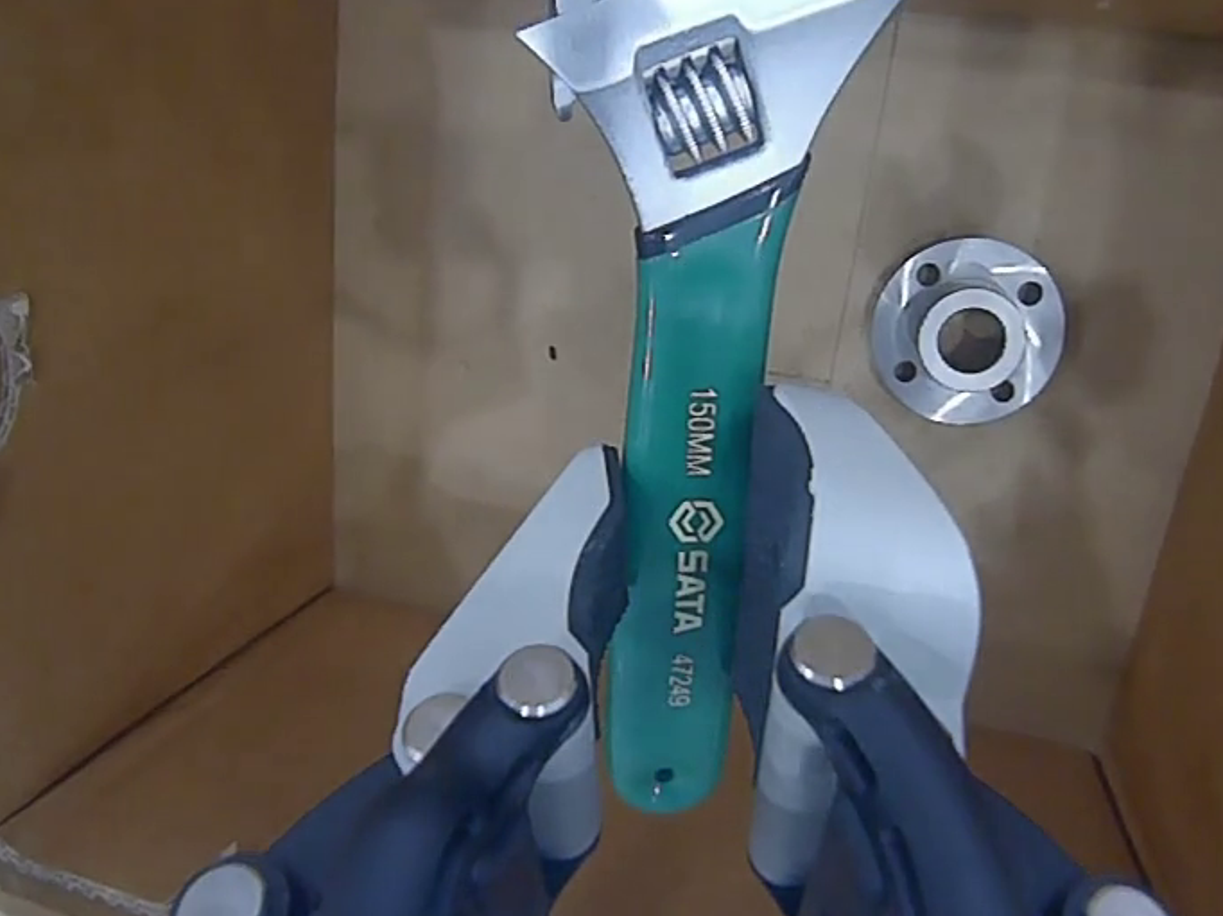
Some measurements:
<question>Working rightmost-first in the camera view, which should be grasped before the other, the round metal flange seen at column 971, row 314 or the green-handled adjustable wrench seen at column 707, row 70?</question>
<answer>The round metal flange.</answer>
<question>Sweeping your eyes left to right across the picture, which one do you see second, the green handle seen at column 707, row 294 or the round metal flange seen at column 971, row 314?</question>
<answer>The round metal flange.</answer>
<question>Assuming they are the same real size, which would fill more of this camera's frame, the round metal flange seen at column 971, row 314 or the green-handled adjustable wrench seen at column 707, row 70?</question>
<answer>The green-handled adjustable wrench.</answer>
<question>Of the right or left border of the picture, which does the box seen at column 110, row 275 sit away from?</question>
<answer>Right.</answer>
